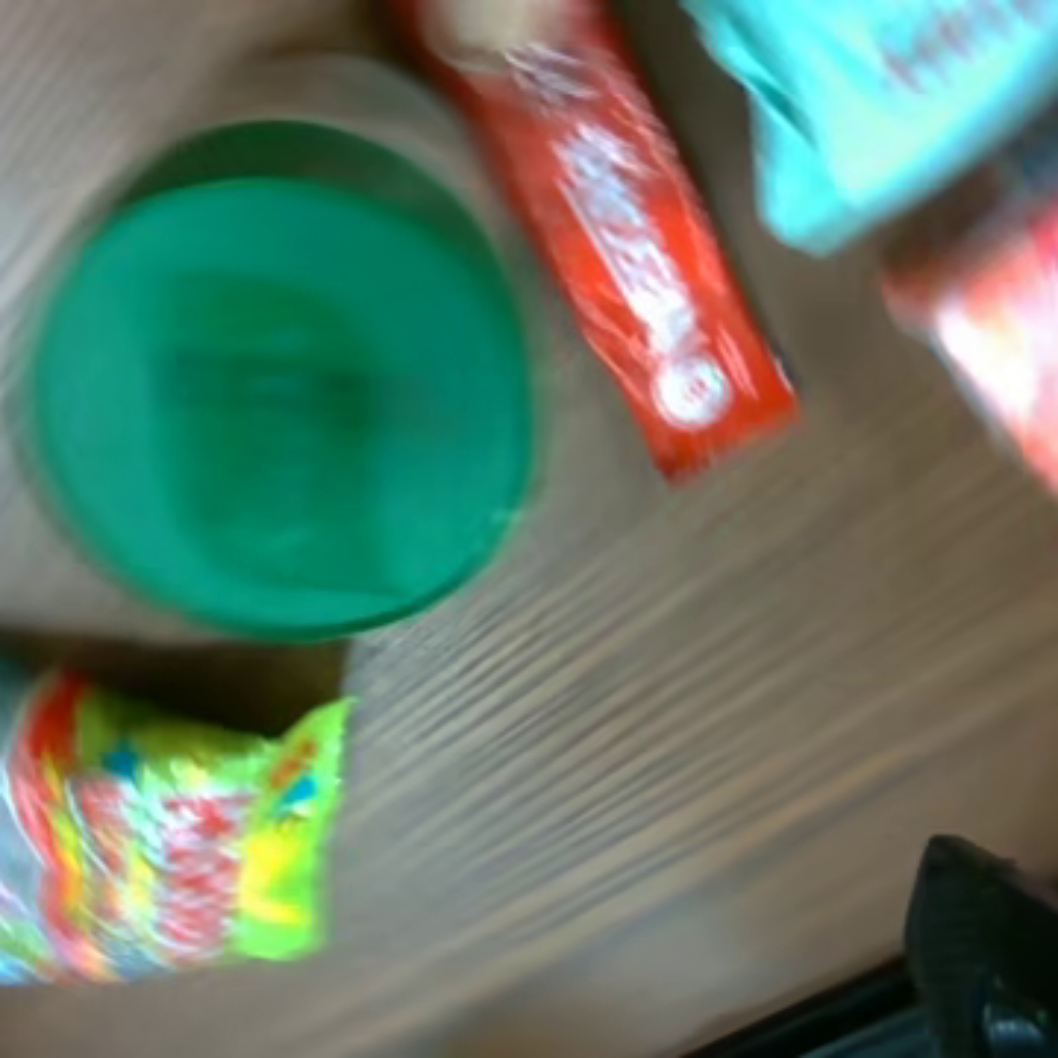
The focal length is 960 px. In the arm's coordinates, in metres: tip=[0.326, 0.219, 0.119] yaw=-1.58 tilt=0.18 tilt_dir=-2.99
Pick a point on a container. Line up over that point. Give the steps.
Container: at (351, 304)
Going straight down, the gripper lands at: (436, 357)
Gap right in the image ≈ -0.016 m
Gap up in the image ≈ 0.012 m
Image right, in the arm's axes = (cos(yaw), sin(yaw)) = (cos(-1.58), sin(-1.58)) = (-0.009, -1.000)
Image up, in the arm's axes = (-sin(yaw), cos(yaw)) = (1.000, -0.009)
Move = gap right × image right + gap up × image up = -0.016 × (-0.009, -1.000) + 0.012 × (1.000, -0.009) = (0.012, 0.016) m
Goal = tip + move = (0.326, 0.219) + (0.012, 0.016) = (0.338, 0.235) m
Distance to move = √(0.012² + 0.016²) = 0.02000 m
Already lined up (within 0.02 m)? 0.02000 ≥ 0.02, so no
